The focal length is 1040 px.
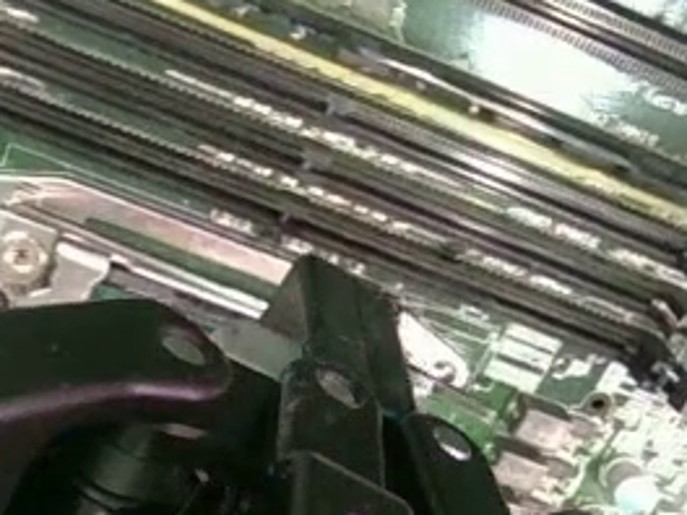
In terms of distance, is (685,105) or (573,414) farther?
(573,414)

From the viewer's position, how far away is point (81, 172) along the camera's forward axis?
0.187 m

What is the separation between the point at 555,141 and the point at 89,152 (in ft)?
0.268

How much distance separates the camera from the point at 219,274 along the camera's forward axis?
0.631ft

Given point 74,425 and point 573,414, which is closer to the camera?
point 74,425

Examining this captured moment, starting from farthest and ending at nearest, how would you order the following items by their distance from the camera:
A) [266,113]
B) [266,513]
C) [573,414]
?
[573,414] → [266,113] → [266,513]

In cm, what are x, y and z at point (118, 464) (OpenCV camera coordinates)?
(-2.4, 2.2, 10.6)

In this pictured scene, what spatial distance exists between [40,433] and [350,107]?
0.337 ft

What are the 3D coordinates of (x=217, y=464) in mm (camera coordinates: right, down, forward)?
(-14, 23, 113)

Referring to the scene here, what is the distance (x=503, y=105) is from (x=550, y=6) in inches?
0.77

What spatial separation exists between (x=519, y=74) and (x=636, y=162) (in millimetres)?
27

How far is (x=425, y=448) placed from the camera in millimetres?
125

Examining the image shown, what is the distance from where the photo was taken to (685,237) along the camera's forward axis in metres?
0.194

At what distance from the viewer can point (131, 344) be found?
0.108 metres

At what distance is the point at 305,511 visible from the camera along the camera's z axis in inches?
3.60

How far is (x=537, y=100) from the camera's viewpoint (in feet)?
0.611

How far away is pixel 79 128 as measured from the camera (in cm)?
17.9

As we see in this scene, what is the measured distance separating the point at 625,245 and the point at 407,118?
0.154 ft

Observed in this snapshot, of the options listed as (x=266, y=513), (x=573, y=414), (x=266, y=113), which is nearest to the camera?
(x=266, y=513)

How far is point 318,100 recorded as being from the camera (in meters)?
0.182

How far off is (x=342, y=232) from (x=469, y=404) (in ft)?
0.152

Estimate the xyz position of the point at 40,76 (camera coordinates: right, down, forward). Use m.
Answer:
(-0.052, -0.031, 0.177)
